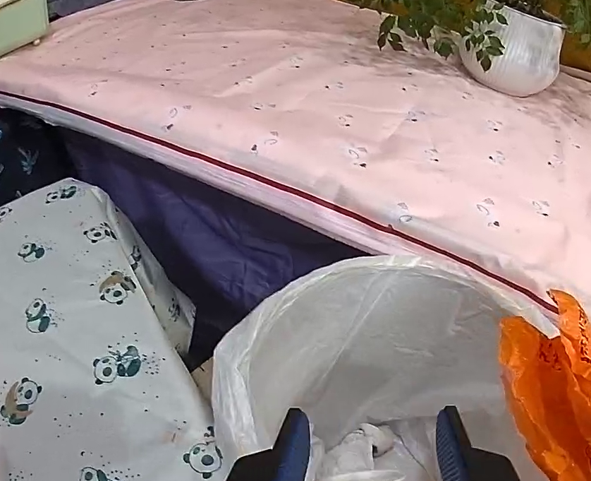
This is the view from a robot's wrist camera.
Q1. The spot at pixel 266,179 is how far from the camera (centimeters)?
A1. 37.6 cm

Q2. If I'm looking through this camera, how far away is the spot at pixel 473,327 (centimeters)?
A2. 33.6 cm

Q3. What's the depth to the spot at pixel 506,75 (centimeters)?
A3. 55.6 cm

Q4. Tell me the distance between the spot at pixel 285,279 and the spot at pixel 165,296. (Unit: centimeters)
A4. 20.8 cm

